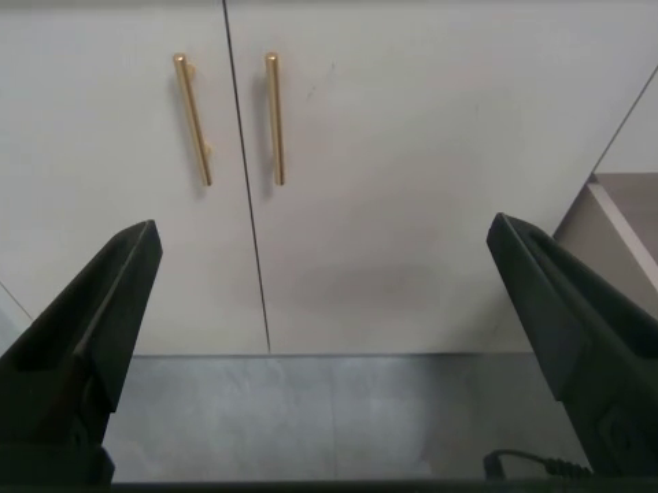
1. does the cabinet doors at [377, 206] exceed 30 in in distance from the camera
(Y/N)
N
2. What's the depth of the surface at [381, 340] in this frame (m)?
0.81 m
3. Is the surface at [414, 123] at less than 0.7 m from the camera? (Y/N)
Y
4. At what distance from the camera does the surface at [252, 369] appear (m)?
0.91 m
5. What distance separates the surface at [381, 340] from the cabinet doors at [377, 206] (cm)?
34 cm
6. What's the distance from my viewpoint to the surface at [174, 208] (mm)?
529 mm
